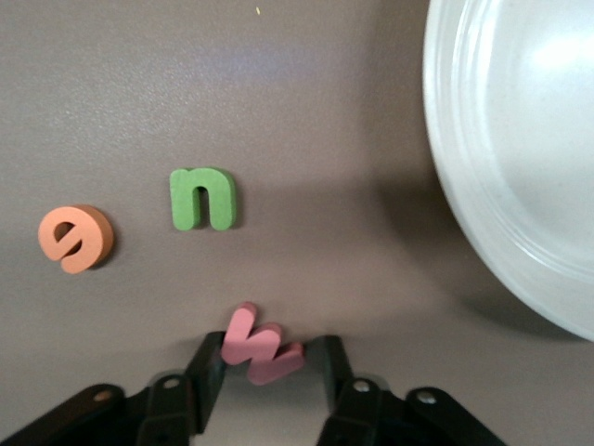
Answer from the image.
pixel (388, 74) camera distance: 13.3 centimetres
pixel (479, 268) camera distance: 14.5 centimetres
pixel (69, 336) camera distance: 15.5 centimetres
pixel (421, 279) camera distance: 14.6 centimetres
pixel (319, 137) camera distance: 13.8 centimetres
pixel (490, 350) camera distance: 15.2 centimetres
